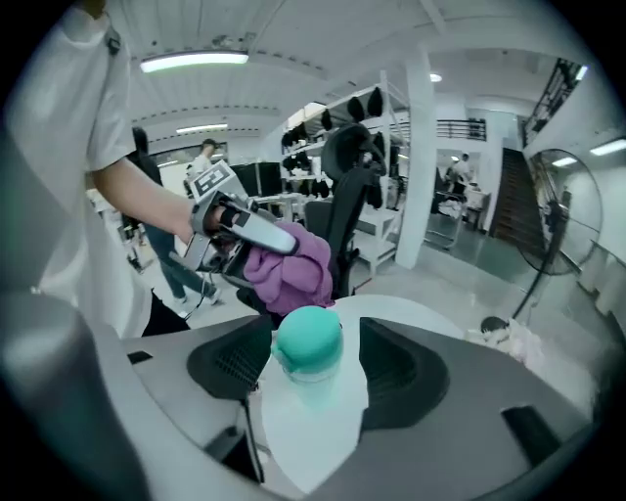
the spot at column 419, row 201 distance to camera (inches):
54.7
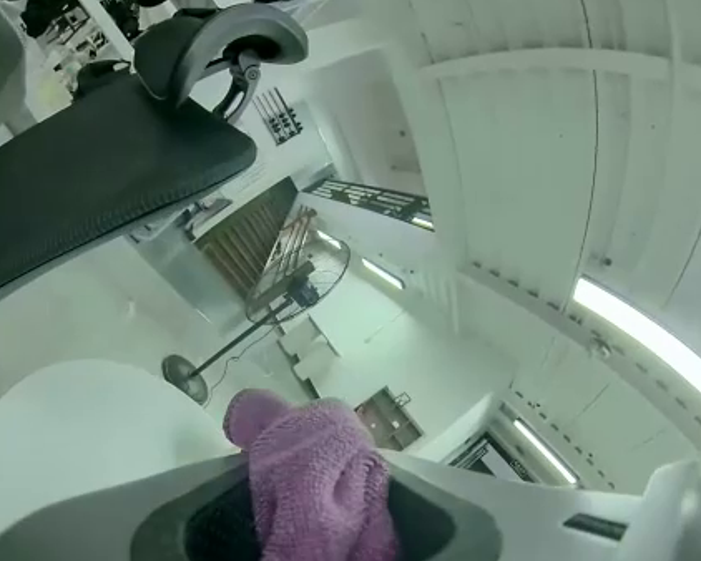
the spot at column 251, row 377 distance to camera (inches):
83.1
